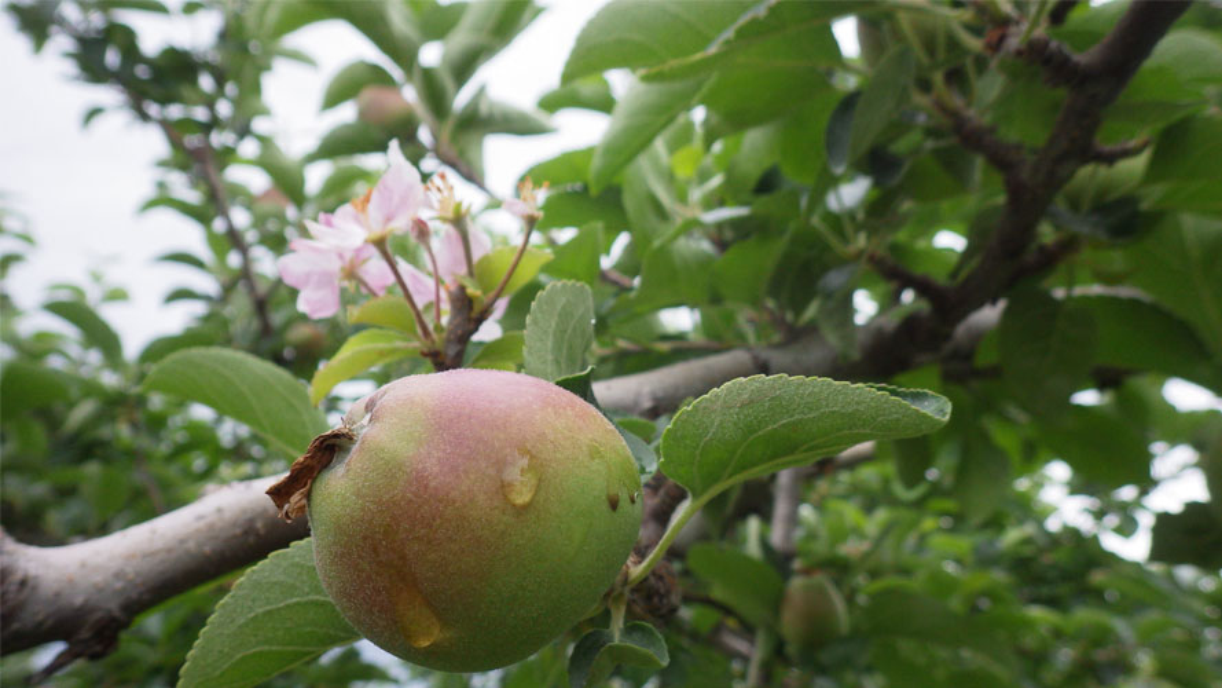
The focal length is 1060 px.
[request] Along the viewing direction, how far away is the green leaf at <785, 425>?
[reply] roughly 0.177 m
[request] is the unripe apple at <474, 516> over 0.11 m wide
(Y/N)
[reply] N
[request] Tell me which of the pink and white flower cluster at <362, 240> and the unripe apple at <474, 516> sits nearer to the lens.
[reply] the unripe apple
